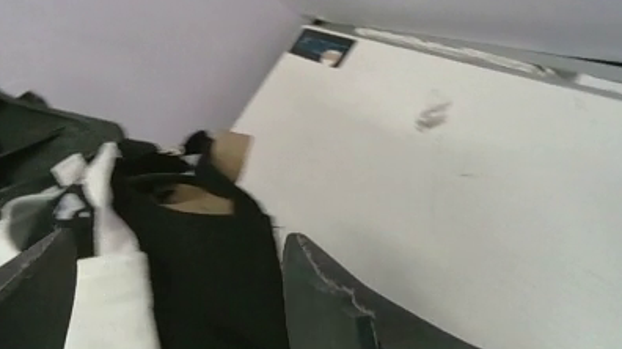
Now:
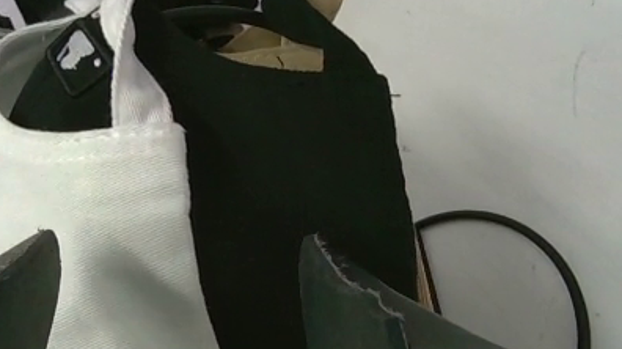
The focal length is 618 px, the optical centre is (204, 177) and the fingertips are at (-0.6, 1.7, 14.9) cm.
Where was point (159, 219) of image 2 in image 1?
[130, 314]
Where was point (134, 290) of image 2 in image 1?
out of view
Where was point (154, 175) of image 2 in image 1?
[126, 285]
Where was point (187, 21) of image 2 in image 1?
[143, 184]
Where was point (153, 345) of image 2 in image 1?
out of view
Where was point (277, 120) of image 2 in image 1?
[205, 247]
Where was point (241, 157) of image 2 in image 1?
[182, 273]
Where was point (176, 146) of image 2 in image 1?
[141, 266]
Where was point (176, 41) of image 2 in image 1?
[136, 198]
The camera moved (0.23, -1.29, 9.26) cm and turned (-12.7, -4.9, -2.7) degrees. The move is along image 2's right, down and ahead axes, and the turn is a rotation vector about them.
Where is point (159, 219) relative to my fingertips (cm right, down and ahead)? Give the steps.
In image 1: (130, 314)
Lens distortion: small
Without the rotation = (130, 314) rotated by (12.7, 4.9, 2.7) degrees = (181, 172)
Shift in y = 172 - 219 = -47 px
Pixels from centre = 172 - 177 = -5 px
Depth = (focal length * move down - pixels from centre * move ahead) / shift = (618 * (-1.29) - (-5) * 9.26) / (-47) = (-797.22 - (-46.3)) / (-47) = -750.92 / (-47) = 16.0 cm
Right of the camera = (x - centre x) * depth / focal length = (159 - 204) * 16.0 / 618 = -1.2 cm
Down from the camera = (y - centre y) * depth / focal length = (219 - 177) * 16.0 / 618 = 1.1 cm
From the fingertips = (right, down, depth) - fingertips = (-1.2, 1.1, 16.0) - (-0.6, 1.7, 14.9) = (-0.6, -0.6, 1.1) cm
Would closing now pinch that exact spot? maybe
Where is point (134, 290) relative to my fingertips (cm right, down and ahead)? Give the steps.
In image 1: out of view, so can't triangulate
Depth: about 16.2 cm
Right of the camera = (x - centre x) * depth / focal length = (134 - 204) * 16.2 / 618 = -1.8 cm
Down from the camera = (y - centre y) * depth / focal length = (290 - 177) * 16.2 / 618 = 3.0 cm
From the fingertips = (right, down, depth) - fingertips = (-1.8, 3.0, 16.2) - (-0.6, 1.7, 14.9) = (-1.2, 1.3, 1.3) cm
Would closing now pinch that exact spot? no
